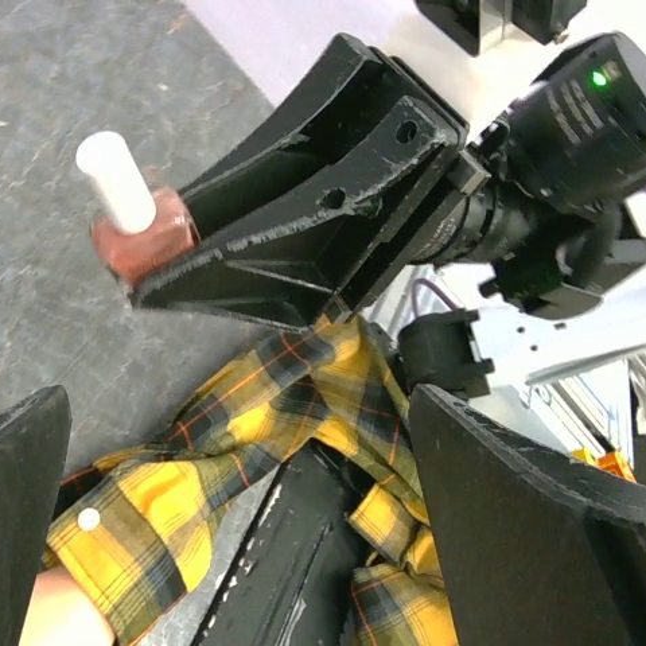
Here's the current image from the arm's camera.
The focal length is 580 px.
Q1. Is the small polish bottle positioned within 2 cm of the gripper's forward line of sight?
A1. Nope

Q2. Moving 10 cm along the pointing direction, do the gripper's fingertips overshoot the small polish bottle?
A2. Yep

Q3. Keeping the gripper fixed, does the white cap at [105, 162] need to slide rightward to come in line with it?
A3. Yep

